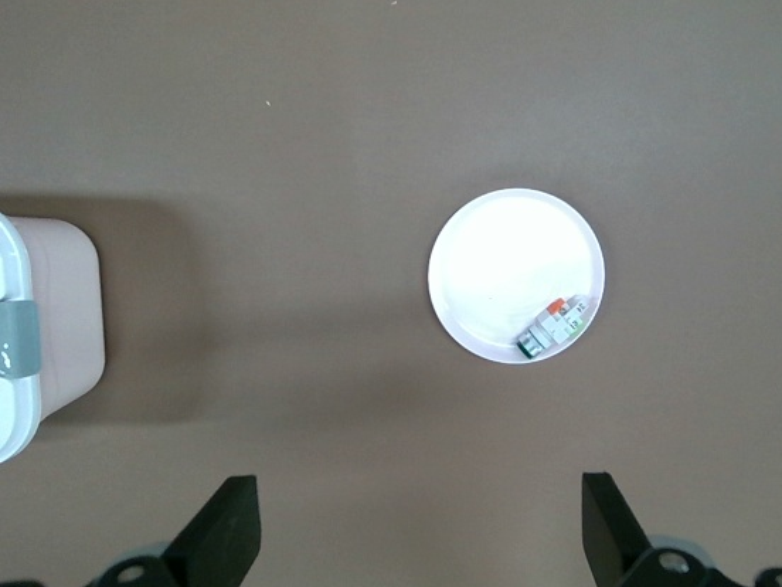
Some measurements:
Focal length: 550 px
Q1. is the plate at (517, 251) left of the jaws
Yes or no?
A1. No.

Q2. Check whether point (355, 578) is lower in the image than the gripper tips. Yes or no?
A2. Yes.

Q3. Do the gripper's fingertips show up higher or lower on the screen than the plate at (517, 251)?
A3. Lower.

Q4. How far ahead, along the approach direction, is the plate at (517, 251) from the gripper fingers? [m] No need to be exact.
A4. 0.43

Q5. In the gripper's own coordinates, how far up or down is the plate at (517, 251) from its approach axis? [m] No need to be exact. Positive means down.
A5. -0.04

